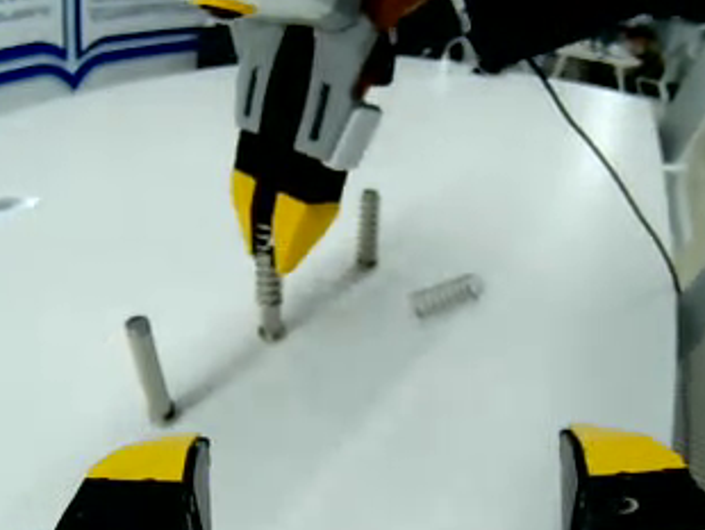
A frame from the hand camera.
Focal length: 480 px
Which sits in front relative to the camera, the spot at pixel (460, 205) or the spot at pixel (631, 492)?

the spot at pixel (631, 492)

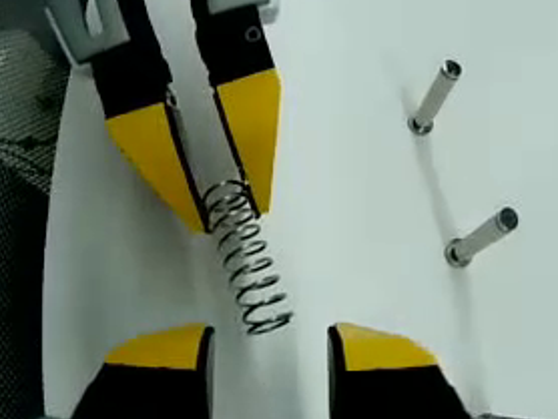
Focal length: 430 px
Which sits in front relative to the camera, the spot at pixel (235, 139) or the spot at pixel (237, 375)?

the spot at pixel (235, 139)

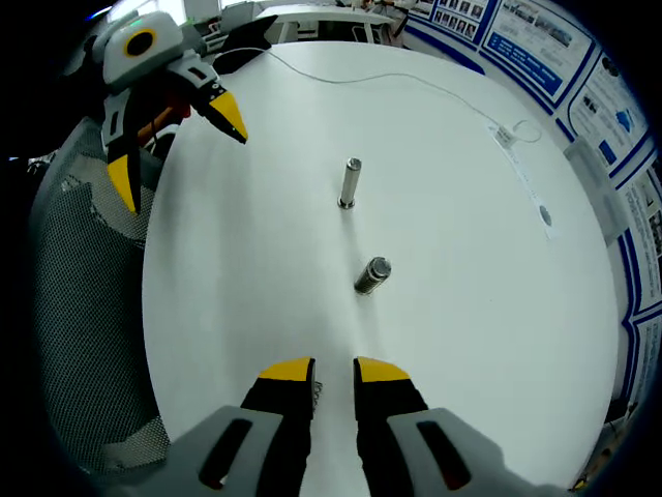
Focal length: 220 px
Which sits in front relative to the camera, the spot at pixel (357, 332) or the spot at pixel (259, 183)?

the spot at pixel (357, 332)

